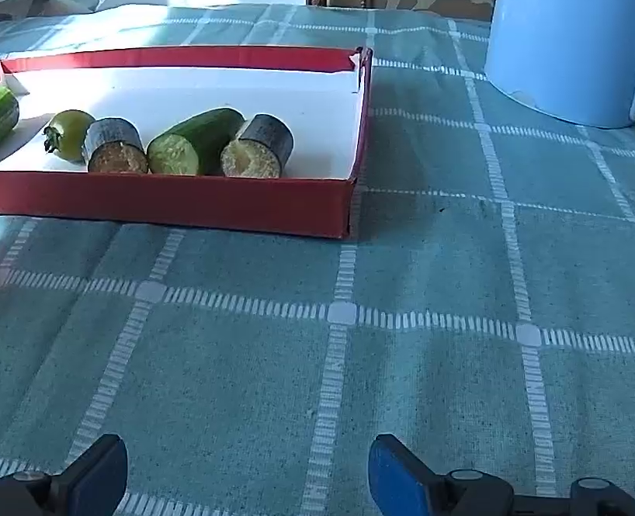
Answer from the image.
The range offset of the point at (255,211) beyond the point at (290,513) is 10.3 cm.
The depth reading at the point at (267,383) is 22.7 cm.
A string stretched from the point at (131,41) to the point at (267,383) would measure 44.1 cm.
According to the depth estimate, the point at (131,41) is 53.5 cm from the camera.
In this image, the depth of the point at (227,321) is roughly 25.2 cm.
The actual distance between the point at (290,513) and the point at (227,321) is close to 9.5 cm.
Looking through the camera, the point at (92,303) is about 25.5 cm away.
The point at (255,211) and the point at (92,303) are 9.1 cm apart.
